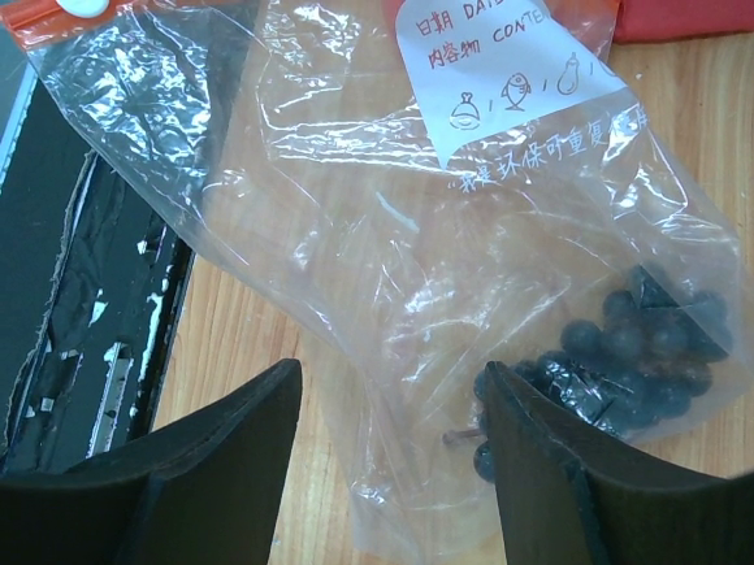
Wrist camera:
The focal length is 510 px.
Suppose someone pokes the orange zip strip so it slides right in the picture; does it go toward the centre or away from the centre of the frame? toward the centre
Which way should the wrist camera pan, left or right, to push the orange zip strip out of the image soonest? right
